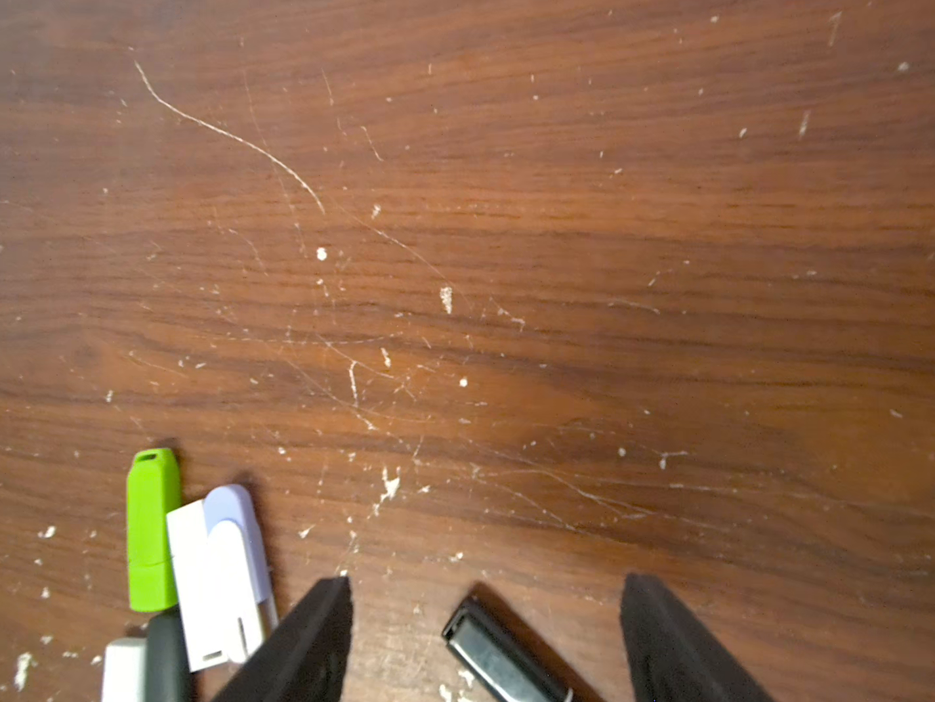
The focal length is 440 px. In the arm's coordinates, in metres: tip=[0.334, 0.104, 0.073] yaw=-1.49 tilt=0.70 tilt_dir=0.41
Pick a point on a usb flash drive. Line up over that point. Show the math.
Usb flash drive: at (519, 673)
Spot straight below the gripper: (525, 550)
Error right in the image ≈ -0.002 m
Error up in the image ≈ -0.032 m
Image right, in the arm's axes = (cos(yaw), sin(yaw)) = (cos(-1.49), sin(-1.49)) = (0.081, -0.997)
Image up, in the arm's axes = (-sin(yaw), cos(yaw)) = (0.997, 0.081)
Move = error right * image right + error up * image up = -0.002 * (0.081, -0.997) + (-0.032) * (0.997, 0.081) = (-0.032, -0.001) m
Goal = tip + move = (0.334, 0.104) + (-0.032, -0.001) = (0.302, 0.103) m
Length of the move = sqrt((-0.032)^2 + (-0.001)^2) = 0.032 m
Lined up to begin with (within 0.02 m)? 0.032 >= 0.02, so no
